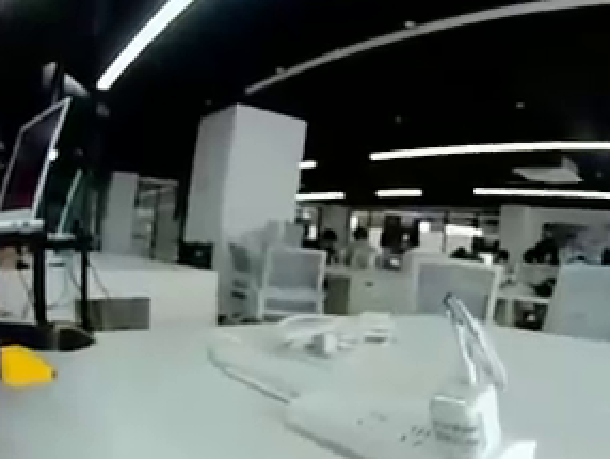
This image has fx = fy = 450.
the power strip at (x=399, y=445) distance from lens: 0.9 feet
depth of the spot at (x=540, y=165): 13.3 feet
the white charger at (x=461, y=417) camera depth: 0.8 feet
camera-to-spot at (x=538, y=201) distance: 13.4 feet
